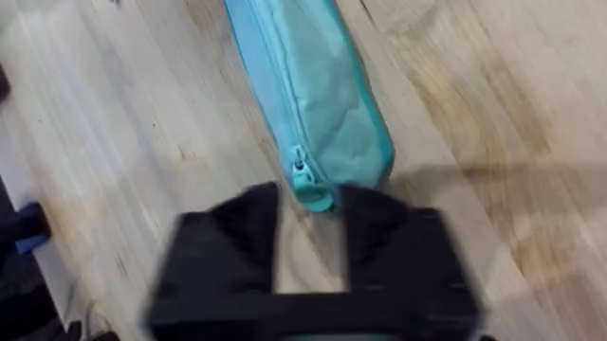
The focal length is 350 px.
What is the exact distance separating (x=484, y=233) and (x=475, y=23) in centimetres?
15.5

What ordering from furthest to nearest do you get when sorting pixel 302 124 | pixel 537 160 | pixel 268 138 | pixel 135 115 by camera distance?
pixel 135 115, pixel 268 138, pixel 537 160, pixel 302 124

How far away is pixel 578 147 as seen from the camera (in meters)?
0.236

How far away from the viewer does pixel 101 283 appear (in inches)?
14.72

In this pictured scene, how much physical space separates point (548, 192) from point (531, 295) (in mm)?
75

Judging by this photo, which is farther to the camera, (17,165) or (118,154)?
(17,165)

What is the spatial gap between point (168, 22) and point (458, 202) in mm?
306

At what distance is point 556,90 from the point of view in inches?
9.40

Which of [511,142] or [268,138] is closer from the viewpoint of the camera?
[511,142]

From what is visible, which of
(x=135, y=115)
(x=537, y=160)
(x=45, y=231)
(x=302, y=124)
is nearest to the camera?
(x=302, y=124)

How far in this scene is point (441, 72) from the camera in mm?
261

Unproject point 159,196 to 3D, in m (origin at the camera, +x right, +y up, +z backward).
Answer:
(-0.147, -0.031, -0.345)

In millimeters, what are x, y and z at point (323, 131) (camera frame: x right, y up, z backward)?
(10, 20, -206)

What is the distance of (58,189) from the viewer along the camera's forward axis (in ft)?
1.270

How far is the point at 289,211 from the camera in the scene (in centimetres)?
30.3

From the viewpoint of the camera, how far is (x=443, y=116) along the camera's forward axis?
0.858 ft

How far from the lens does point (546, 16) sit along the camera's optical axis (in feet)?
0.782

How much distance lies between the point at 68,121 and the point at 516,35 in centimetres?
43.1

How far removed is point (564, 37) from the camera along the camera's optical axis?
0.236 metres

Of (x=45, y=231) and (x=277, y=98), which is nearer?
(x=277, y=98)

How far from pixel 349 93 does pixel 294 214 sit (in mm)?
123

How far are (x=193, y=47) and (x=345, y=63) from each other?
6.56 inches

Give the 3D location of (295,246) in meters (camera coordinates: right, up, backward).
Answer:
(-0.011, -0.071, -0.303)
